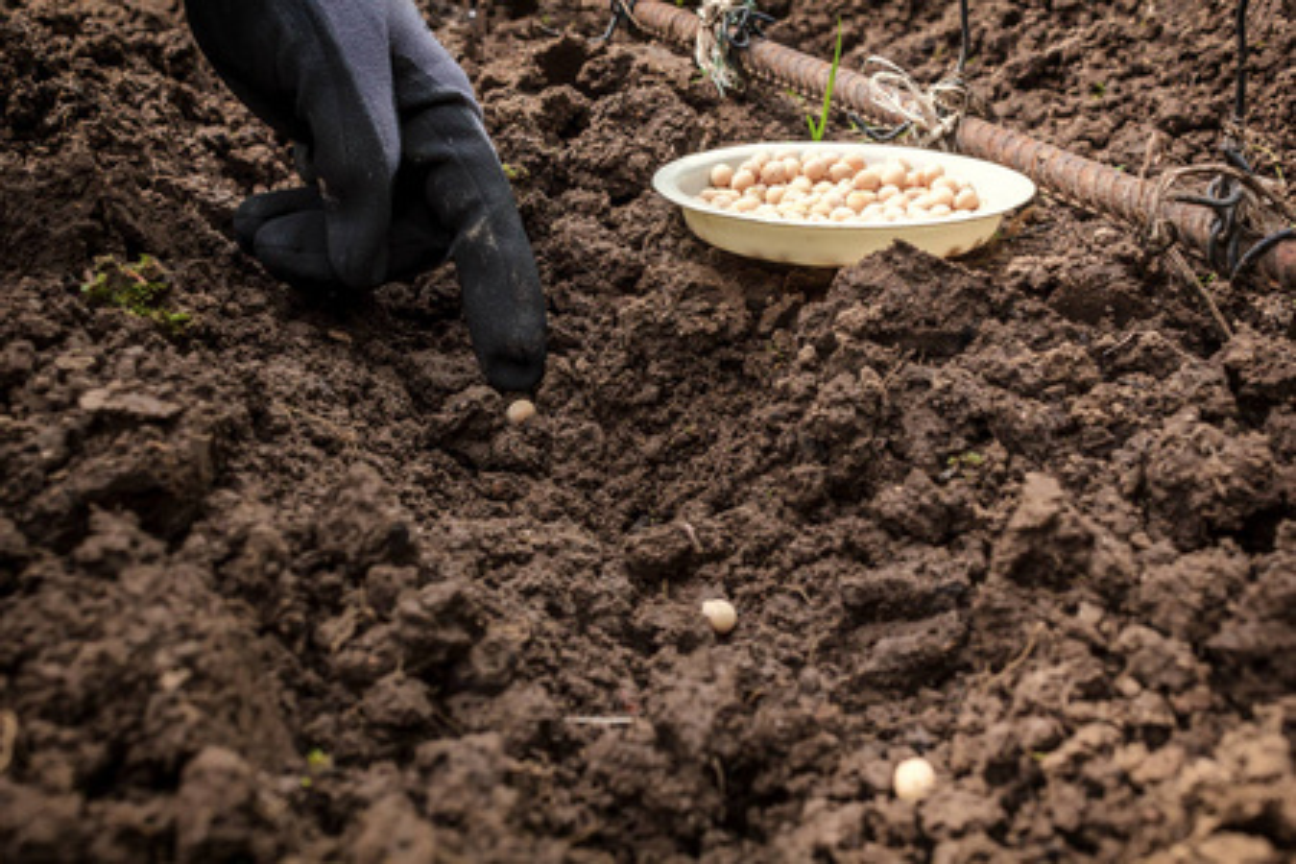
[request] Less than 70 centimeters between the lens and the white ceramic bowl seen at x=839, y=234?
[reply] Yes.
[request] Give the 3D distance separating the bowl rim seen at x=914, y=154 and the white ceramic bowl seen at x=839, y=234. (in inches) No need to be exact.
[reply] Around 3 inches.
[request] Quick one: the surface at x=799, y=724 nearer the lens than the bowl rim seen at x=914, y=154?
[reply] Yes.
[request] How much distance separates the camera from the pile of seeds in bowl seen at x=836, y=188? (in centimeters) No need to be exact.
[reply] The pile of seeds in bowl seen at x=836, y=188 sits about 50 centimeters away.
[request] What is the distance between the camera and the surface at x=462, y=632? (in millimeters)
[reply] Around 343 millimeters.
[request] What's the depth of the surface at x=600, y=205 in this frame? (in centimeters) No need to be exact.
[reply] Its depth is about 52 centimeters.
